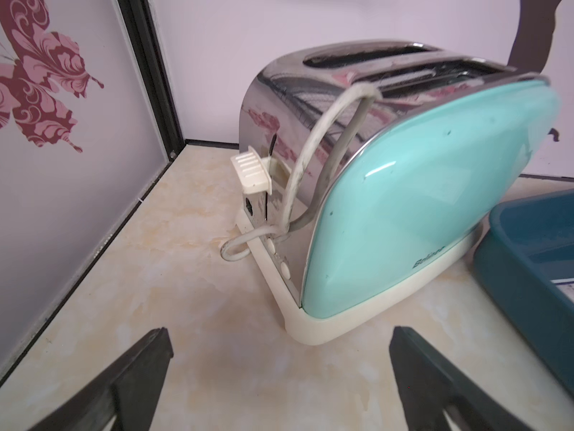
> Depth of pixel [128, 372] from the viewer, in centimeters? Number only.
7.1
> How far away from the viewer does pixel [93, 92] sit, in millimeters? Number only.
328
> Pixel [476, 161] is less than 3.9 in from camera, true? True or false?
False
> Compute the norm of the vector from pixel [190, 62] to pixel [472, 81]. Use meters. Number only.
0.417
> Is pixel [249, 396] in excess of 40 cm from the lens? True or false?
False
